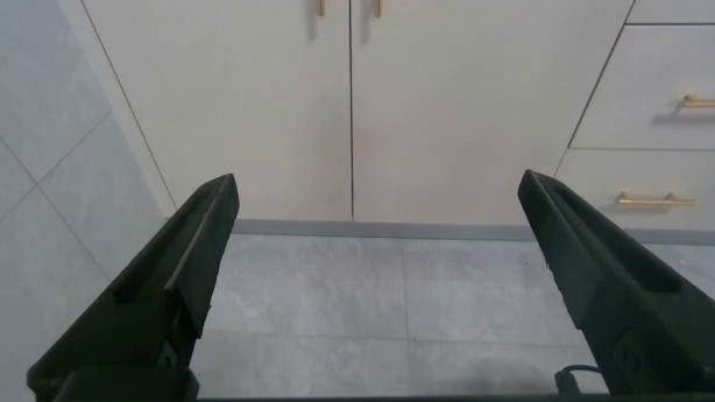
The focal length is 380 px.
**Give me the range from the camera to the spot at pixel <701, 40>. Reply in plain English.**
The estimated depth of the spot at pixel <701, 40> from the camera is 61.2cm.

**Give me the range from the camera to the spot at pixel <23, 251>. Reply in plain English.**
The estimated depth of the spot at pixel <23, 251> from the camera is 52.8cm.

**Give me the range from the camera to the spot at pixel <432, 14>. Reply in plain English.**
The estimated depth of the spot at pixel <432, 14> from the camera is 58.8cm.

